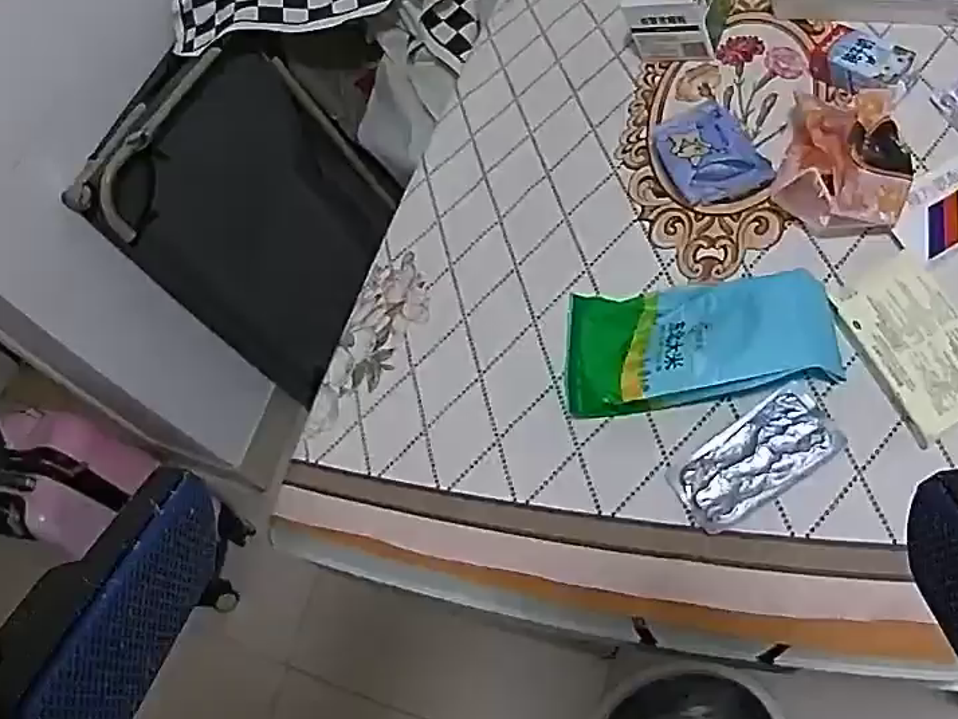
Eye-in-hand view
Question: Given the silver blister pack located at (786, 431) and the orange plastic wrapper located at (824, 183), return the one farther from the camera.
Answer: orange plastic wrapper

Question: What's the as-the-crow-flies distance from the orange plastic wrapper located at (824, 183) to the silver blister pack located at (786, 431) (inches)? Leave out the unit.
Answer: 8

